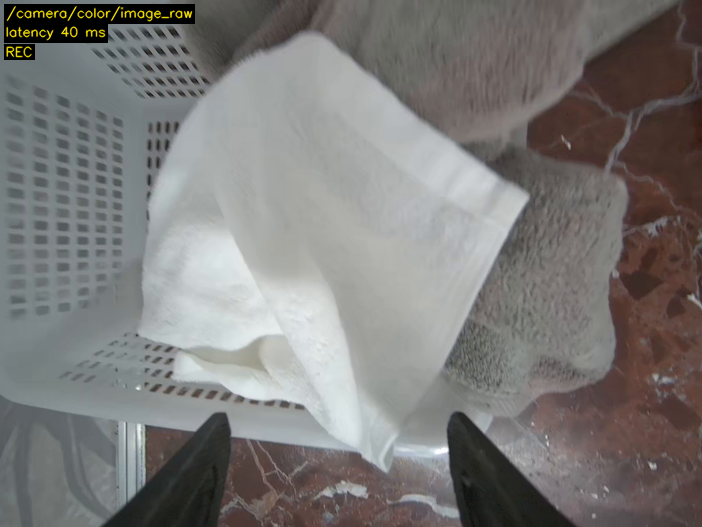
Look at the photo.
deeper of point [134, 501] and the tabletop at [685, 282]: the tabletop at [685, 282]
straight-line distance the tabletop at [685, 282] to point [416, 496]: 29 cm
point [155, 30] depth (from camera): 20 cm
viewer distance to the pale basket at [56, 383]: 20 cm
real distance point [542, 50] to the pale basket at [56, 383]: 32 cm
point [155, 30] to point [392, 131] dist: 21 cm
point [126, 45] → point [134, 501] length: 28 cm
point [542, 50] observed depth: 9 cm
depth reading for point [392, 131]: 11 cm
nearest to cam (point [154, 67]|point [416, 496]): point [154, 67]
